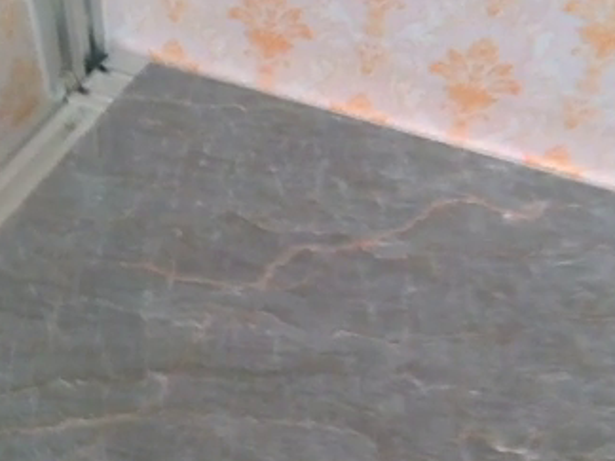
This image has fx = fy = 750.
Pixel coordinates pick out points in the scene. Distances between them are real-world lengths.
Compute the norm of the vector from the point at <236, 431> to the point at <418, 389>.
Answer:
They're about 91 millimeters apart.
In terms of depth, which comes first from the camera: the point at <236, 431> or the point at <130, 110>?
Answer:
The point at <236, 431> is nearer the lens.
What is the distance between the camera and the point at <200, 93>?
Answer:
Maybe 518 millimeters.
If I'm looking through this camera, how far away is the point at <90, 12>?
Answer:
It's about 544 millimeters away.
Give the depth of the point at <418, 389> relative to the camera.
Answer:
Looks like 360 millimeters.
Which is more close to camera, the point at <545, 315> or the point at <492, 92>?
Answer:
The closer one is the point at <545, 315>.
